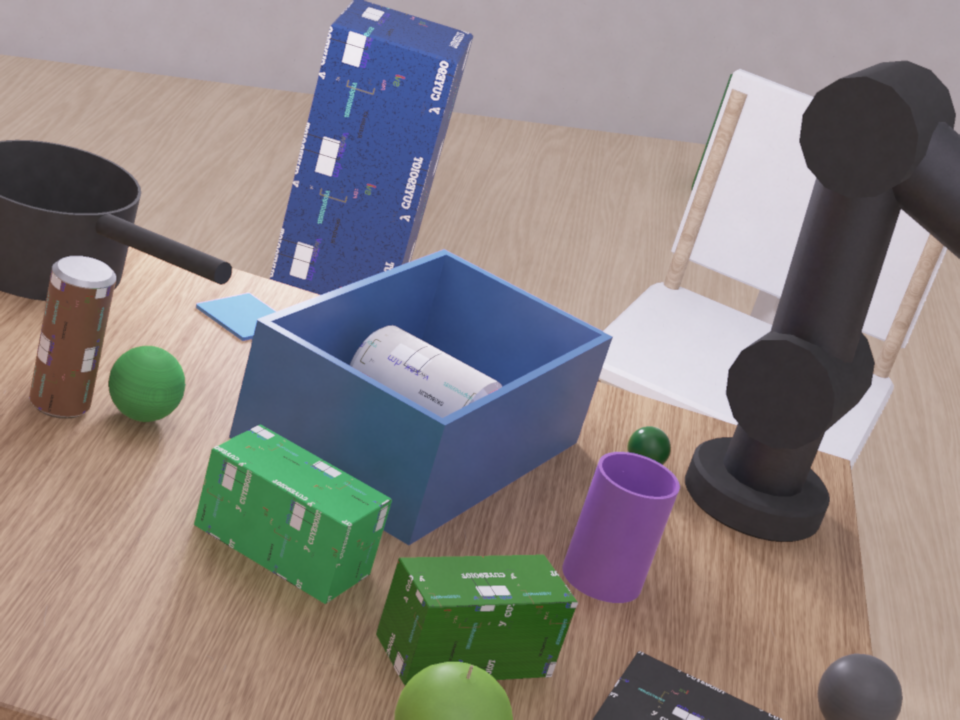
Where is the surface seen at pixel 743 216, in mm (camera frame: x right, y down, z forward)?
(438, -238, 2933)

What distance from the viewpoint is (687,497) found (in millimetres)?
1696

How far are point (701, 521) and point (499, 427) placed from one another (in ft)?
0.804

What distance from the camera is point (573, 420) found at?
1.695 m

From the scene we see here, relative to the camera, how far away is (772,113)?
285.9 centimetres

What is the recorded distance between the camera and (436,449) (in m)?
1.447

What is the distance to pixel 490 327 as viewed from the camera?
174.3 centimetres

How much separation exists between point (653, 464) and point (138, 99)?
3163mm

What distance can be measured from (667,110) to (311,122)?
102.19 inches

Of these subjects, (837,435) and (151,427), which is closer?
(151,427)

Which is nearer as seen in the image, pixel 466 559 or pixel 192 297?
pixel 466 559

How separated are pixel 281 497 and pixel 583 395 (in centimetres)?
40.9

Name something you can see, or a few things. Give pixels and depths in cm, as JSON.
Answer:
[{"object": "box", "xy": [292, 512], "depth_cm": 137.2}, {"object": "mug", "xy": [620, 527], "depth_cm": 146.2}]

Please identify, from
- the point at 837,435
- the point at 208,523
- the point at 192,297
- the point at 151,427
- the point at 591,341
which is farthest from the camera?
the point at 837,435

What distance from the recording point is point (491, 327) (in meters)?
1.742

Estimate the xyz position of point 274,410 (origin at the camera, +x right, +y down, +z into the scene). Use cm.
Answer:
(-17.8, 4.4, 152.8)

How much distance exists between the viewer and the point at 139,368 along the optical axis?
1511 millimetres

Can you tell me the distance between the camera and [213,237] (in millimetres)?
3813
